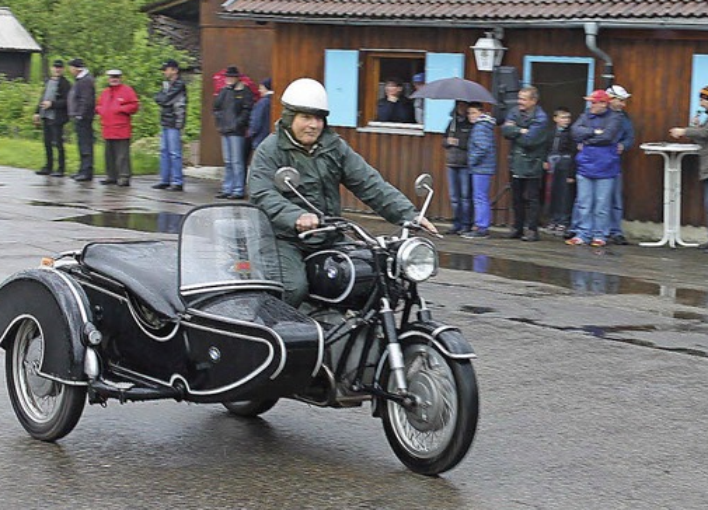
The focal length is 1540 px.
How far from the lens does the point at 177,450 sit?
24.9 ft

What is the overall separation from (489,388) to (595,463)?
1.81 metres

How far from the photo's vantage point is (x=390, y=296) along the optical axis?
286 inches

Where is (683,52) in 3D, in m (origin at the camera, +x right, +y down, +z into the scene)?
(4.09, -2.51, 19.02)

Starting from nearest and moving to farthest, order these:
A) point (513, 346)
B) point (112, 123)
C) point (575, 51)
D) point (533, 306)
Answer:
point (513, 346), point (533, 306), point (575, 51), point (112, 123)

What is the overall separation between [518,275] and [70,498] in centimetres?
915

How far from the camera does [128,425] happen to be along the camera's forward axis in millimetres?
8112

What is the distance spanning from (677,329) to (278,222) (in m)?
5.32

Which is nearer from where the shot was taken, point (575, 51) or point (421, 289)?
point (421, 289)

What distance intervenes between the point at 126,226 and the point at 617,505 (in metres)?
12.5

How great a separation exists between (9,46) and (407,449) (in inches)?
1657

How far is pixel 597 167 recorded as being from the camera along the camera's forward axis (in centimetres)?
1826

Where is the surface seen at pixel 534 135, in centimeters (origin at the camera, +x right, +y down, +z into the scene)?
(218, -144, 1849)

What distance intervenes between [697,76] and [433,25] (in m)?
4.02

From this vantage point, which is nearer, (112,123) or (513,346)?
(513,346)

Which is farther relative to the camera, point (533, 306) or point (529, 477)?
point (533, 306)

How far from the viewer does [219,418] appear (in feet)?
27.5

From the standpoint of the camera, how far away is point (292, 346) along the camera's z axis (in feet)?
23.0

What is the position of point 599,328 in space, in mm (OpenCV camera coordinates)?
(1896, 569, 11832)

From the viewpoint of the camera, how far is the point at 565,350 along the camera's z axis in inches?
422

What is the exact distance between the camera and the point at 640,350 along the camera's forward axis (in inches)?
426

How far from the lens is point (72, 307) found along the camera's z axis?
7.51 m

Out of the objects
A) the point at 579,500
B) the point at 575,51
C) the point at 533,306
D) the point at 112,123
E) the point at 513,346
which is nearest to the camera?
the point at 579,500
